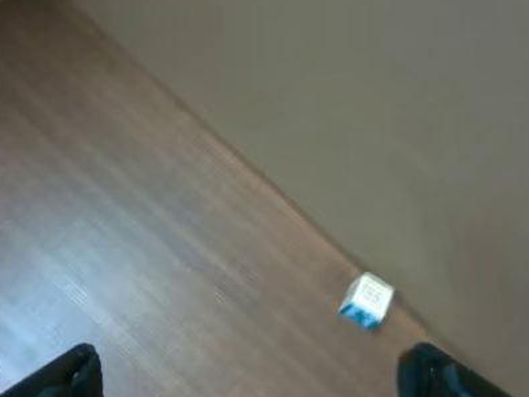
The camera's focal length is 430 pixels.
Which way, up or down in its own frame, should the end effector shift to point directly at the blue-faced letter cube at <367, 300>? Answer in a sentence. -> In the gripper's own frame, the vertical direction toward the blue-faced letter cube at <367, 300> is down.
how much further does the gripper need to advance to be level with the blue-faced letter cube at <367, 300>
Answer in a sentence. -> To be level with the blue-faced letter cube at <367, 300>, the gripper must still advance 227 mm.
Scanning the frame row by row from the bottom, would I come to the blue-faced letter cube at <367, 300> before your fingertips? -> No.
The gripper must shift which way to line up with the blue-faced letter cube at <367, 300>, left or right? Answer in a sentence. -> Compared with the jaws, the blue-faced letter cube at <367, 300> is off to the right.
